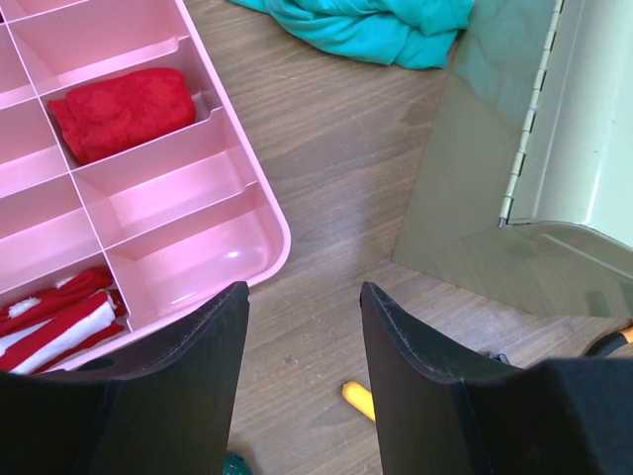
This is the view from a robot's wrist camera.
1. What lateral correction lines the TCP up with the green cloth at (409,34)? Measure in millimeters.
95 millimeters to the right, more or less.
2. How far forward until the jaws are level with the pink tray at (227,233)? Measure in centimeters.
Roughly 13.9 centimeters.
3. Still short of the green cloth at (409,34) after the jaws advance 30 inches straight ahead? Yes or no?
No
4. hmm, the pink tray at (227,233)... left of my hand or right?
For the pink tray at (227,233), it's left.
